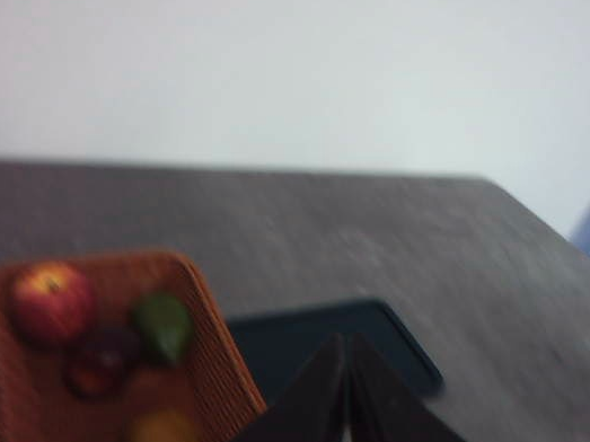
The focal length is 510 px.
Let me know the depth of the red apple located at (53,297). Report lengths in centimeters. Approx. 44.7 cm.
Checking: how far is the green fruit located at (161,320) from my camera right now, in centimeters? Approx. 48.8 cm.
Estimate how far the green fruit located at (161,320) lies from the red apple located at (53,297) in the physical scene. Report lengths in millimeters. Approx. 93 mm.
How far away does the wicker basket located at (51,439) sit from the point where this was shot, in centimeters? Approx. 41.6 cm.
